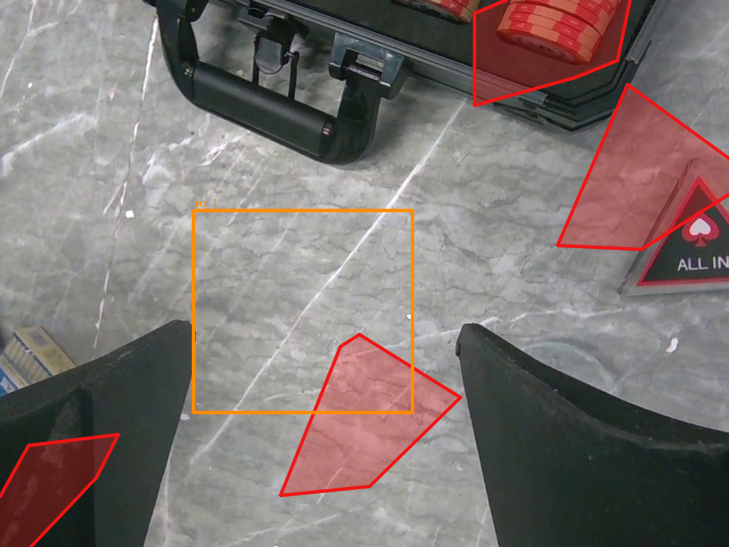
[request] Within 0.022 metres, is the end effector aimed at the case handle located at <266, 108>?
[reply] No
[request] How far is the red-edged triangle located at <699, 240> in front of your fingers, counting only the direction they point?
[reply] About 0.076 metres
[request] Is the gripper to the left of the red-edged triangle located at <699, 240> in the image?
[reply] Yes
